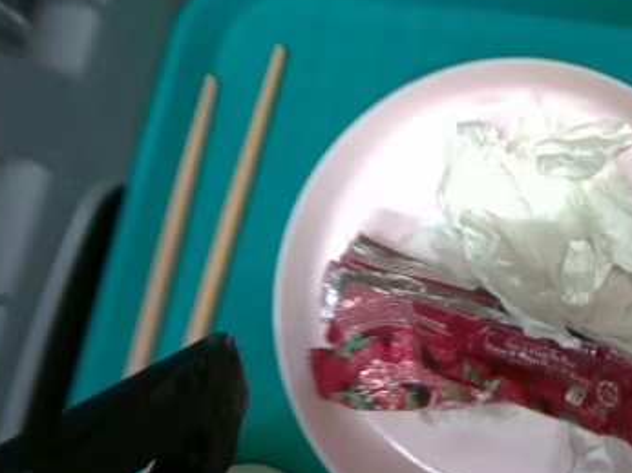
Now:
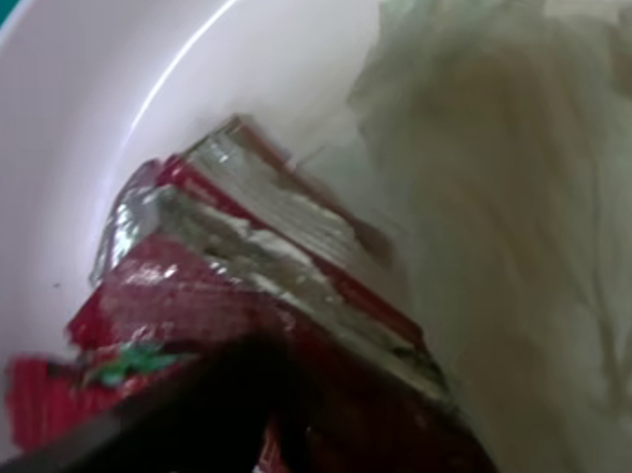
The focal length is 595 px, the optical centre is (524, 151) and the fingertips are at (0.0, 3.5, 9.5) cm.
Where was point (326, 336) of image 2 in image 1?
[425, 301]
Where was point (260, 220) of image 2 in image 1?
[385, 270]
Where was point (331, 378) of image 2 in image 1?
[434, 314]
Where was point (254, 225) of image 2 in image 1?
[384, 272]
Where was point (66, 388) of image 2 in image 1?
[331, 358]
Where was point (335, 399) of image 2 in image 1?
[437, 323]
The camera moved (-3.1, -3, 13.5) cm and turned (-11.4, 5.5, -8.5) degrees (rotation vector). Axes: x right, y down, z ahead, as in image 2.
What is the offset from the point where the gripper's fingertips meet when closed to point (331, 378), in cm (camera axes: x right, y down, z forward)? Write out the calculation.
Match in image 1: (434, 314)
Lens distortion: small
Corrected for the turn = (434, 314) rotated by (11.4, -5.5, 8.5) degrees = (364, 175)
Parallax in y = 175 - 378 = -203 px
Pixels from centre = 175 - 151 = 24 px
Depth = (focal length × move down - pixels from centre × move ahead) / parallax = (595 × (-3) - 24 × 13.5) / (-203) = (-1785 - 324) / (-203) = -2109 / (-203) = 10.4 cm
Right of the camera = (x - centre x) × depth / focal length = (331 - 524) × 10.4 / 595 = -3.4 cm
Down from the camera = (y - centre y) × depth / focal length = (378 - 151) × 10.4 / 595 = 4.0 cm
Offset = (right, down, depth) - fingertips = (-3.4, 4.0, 10.4) - (0.0, 3.5, 9.5) = (-3.4, 0.5, 0.9) cm
Between the fingers? maybe
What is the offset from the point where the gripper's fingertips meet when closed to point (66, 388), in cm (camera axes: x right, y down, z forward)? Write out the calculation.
Match in image 1: (331, 358)
Lens distortion: small
Corrected for the turn = (331, 358) rotated by (11.4, -5.5, 8.5) degrees = (256, 204)
Parallax in x = 256 - 66 = 190 px
Pixels from centre = 256 - 524 = -268 px
Depth = (focal length × move right - pixels from centre × move ahead) / parallax = (595 × (-3.1) - (-268) × 13.5) / 190 = (-1844.5 - (-3618)) / 190 = 1773.5 / 190 = 9.3 cm
Right of the camera = (x - centre x) × depth / focal length = (66 - 524) × 9.3 / 595 = -7.2 cm
Down from the camera = (y - centre y) × depth / focal length = (388 - 151) × 9.3 / 595 = 3.7 cm
Offset = (right, down, depth) - fingertips = (-7.2, 3.7, 9.3) - (0.0, 3.5, 9.5) = (-7.2, 0.2, -0.2) cm
Between the fingers? no
